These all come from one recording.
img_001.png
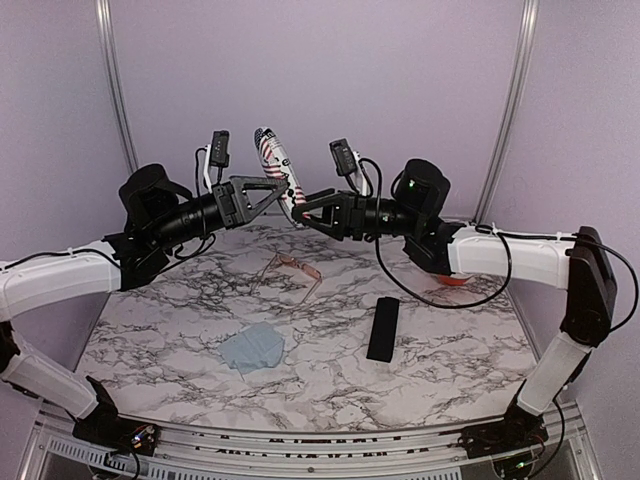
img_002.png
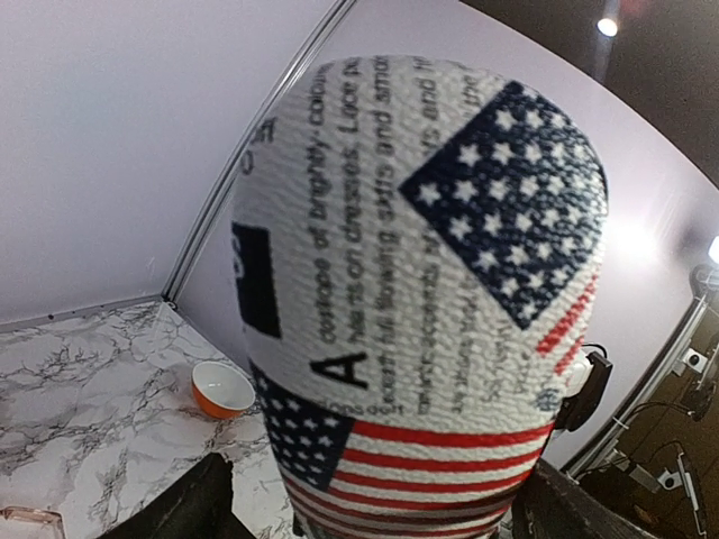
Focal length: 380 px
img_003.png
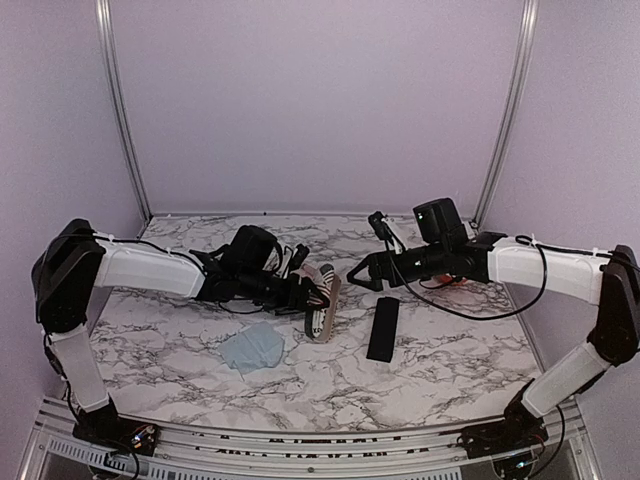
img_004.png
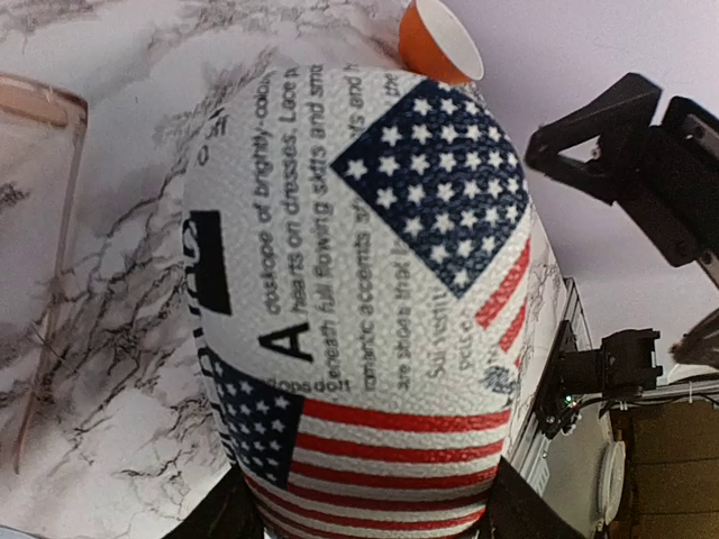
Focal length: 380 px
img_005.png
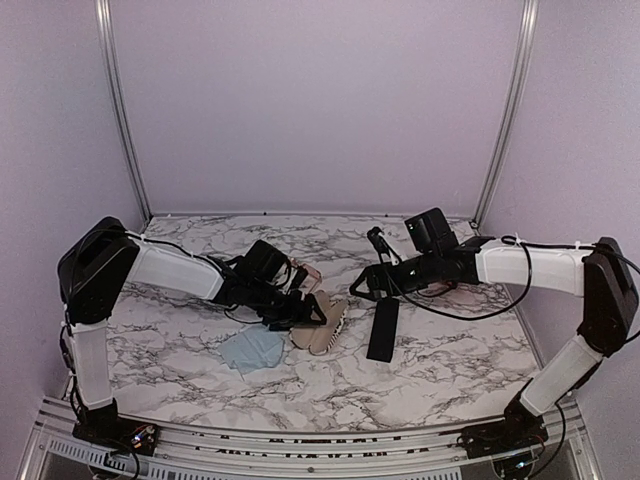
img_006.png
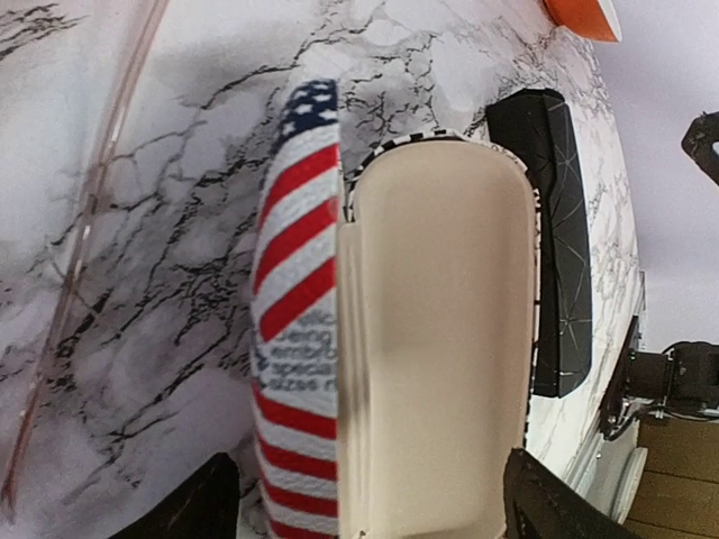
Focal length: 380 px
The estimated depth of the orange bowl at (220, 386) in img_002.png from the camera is 24.6 inches.
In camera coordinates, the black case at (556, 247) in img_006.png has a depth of 6.7 inches.
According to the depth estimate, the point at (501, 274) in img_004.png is 2.2 inches from the camera.
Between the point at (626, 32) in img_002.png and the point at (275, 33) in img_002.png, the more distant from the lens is the point at (626, 32) in img_002.png.
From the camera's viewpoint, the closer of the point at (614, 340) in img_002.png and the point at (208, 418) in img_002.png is the point at (208, 418) in img_002.png.
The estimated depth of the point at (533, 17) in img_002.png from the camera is 68.7 inches.
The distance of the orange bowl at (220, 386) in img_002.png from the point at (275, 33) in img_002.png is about 27.2 inches.
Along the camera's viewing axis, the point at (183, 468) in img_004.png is 5.9 inches out.
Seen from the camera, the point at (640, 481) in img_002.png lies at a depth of 25.1 inches.
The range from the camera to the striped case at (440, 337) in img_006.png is 4.5 inches.
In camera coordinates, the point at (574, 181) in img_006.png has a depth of 6.8 inches.
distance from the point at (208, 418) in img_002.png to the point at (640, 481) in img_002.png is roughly 37.0 inches
